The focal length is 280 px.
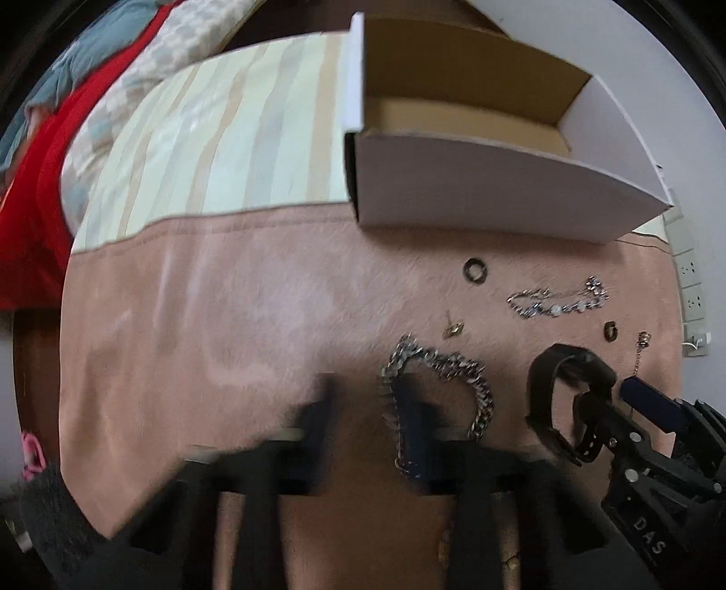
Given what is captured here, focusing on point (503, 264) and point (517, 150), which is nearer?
point (517, 150)

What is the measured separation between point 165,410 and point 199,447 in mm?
28

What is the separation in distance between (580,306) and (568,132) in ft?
0.437

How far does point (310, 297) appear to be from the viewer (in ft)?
0.404

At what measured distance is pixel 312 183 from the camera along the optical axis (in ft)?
0.439

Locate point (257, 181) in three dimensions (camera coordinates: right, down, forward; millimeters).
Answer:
(-60, -70, 135)

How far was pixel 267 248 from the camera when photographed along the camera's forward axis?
0.128m

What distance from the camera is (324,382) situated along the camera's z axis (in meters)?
0.115

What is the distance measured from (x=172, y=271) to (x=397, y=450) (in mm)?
148

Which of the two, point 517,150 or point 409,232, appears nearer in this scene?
point 517,150

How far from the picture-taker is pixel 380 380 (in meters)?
0.117

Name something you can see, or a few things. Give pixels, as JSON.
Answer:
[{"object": "chunky silver chain bracelet", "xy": [480, 386]}]

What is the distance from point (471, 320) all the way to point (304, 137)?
5.44 inches

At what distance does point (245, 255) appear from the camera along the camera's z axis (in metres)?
0.127

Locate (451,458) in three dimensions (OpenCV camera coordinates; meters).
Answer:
(0.025, 0.045, 0.072)

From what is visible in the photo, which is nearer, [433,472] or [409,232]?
[433,472]

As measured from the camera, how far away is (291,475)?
0.070m

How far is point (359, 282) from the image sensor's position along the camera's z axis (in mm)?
124
